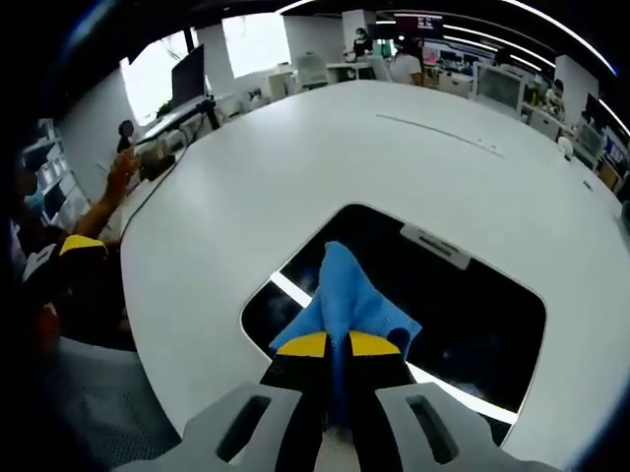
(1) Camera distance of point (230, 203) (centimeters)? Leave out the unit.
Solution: 24.5
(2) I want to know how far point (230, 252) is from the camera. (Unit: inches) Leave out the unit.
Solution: 7.6
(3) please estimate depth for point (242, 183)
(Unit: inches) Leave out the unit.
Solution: 10.7
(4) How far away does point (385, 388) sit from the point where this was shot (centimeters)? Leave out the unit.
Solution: 5.8
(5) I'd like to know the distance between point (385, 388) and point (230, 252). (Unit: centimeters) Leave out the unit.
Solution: 18.2
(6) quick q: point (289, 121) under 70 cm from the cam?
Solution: yes
